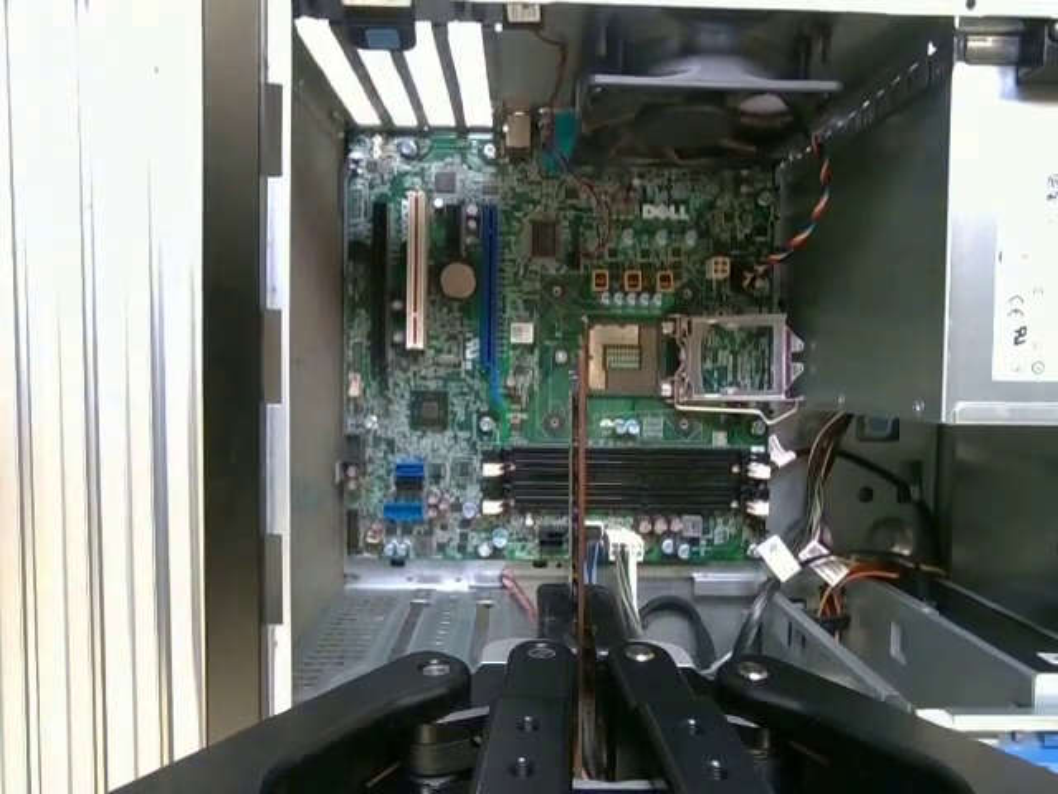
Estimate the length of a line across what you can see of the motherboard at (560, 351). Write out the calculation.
Actual size ≈ 22.7 cm
Opposite edges: (556, 558), (565, 161)
Apparent size = √((565 − 556)² + (558 − 161)²) = 397 px
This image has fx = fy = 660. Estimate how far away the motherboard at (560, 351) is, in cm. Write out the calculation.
Depth = focal length × actual size ÷ apparent size = 660 × 22.7 ÷ 397 = 37.7 cm
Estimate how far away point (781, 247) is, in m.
0.374
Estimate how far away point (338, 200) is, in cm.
36.3
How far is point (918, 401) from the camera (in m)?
0.251
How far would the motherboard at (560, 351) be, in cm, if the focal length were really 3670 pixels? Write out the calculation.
Depth = focal length × actual size ÷ apparent size = 3670 × 22.7 ÷ 397 = 209.8 cm
